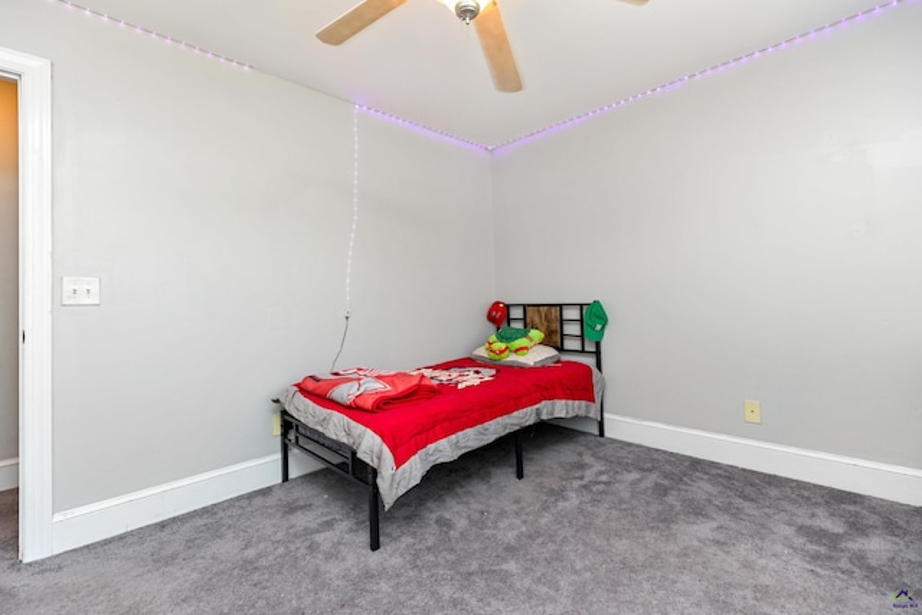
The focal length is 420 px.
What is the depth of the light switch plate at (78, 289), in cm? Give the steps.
Edges: (61, 291), (100, 291)
Real span ≈ 17.0 cm
Span in pixels = 100 - 61 = 39 px
Distance = focal length × real span / span in pixels = 420 × 17.0 / 39 = 183.1 cm
